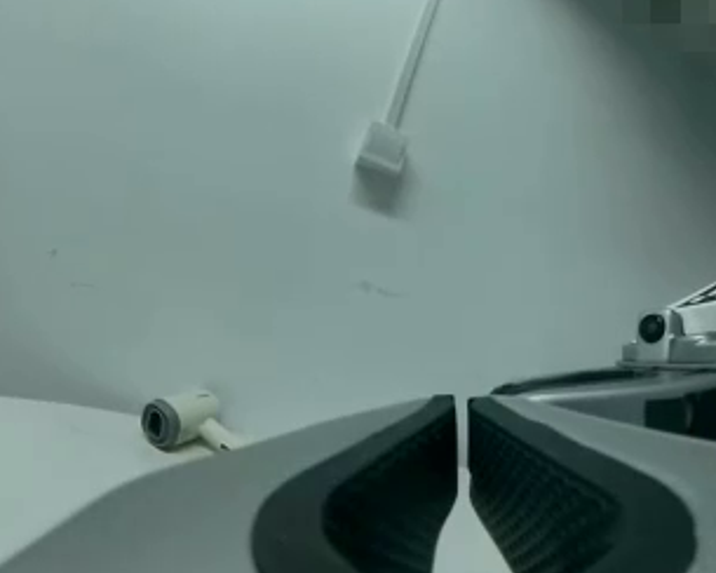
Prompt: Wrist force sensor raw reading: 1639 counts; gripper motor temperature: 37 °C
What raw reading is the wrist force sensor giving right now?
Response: The wrist force sensor reads 1639 counts.

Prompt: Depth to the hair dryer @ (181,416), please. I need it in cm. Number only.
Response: 52.5

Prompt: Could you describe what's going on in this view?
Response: A gripper with two dark, textured finger pads reaches in from the bottom of the view toward a plain pale wall. A cream-coloured hair dryer lies on a white surface to the left, and some silver and black equipment is partly visible on the right. Higher up, a small white box is fixed to the wall with a thin strip running up from it.

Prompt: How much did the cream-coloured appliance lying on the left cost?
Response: I can't tell its price from the photo.

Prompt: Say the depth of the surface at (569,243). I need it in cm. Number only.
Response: 80.2

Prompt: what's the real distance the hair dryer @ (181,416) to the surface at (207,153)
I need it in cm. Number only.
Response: 42.9

